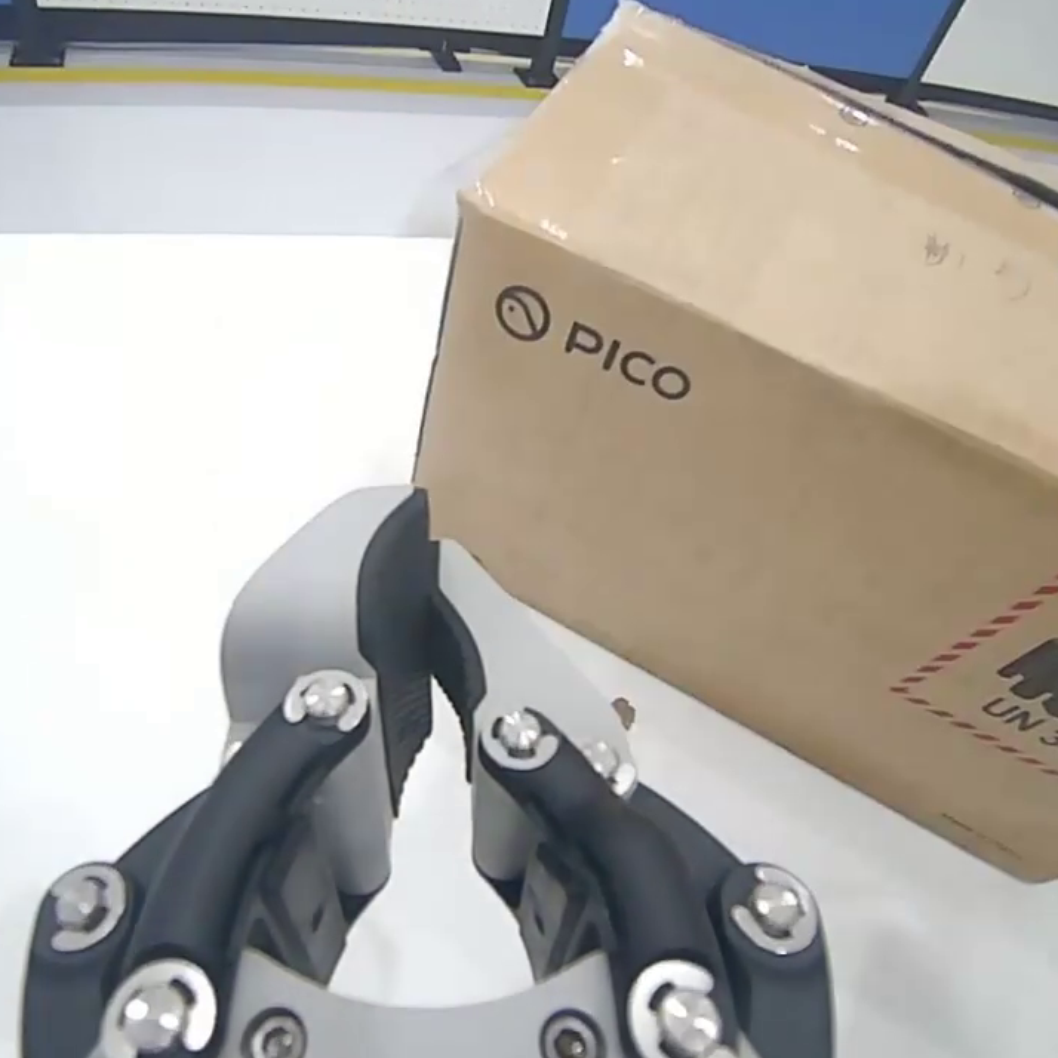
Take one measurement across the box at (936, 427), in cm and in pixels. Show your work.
Actual size ≈ 22.5 cm
Opposite edges: (783, 744), (1055, 182)
Size in pixels = sqrt((1055 - 783)^2 + (744 - 182)^2) = 624 px
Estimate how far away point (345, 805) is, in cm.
8.3
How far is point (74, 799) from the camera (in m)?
0.251
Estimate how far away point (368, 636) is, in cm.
9.2
